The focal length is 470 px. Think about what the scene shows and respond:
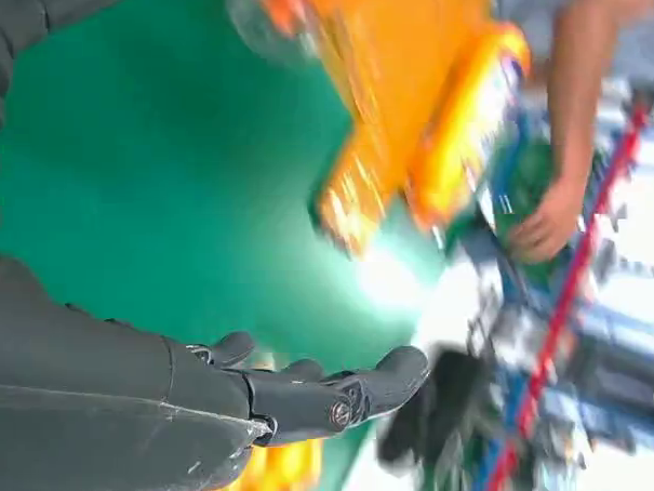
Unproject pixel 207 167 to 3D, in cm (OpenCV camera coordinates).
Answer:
(-9.0, -5.9, 35.0)

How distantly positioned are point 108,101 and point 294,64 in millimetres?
175

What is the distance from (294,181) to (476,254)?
0.703 metres

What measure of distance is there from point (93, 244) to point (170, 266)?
0.066m

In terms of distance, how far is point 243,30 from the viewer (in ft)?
1.122

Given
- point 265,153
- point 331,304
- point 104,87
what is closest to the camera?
point 104,87

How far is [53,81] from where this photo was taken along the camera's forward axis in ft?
0.804

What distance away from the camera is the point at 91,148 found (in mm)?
273

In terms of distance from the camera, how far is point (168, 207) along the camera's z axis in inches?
13.03

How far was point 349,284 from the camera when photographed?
601mm

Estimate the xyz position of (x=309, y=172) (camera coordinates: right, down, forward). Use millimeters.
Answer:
(-17, -71, 460)

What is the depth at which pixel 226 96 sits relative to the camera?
0.346 metres

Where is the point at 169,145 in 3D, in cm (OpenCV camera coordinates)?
(-10.8, -6.8, 31.7)

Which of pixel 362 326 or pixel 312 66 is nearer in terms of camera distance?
pixel 312 66

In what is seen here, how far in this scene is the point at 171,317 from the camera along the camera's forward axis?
1.191 ft

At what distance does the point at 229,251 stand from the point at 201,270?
1.30 inches

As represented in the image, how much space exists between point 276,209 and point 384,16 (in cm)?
22.7

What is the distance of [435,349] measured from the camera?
103.7cm

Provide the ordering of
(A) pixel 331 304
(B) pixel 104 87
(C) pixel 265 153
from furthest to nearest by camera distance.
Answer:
1. (A) pixel 331 304
2. (C) pixel 265 153
3. (B) pixel 104 87

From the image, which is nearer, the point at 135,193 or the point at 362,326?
the point at 135,193

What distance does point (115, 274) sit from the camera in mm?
310

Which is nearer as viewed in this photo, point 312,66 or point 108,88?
point 108,88

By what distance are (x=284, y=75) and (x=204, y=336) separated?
0.233 metres
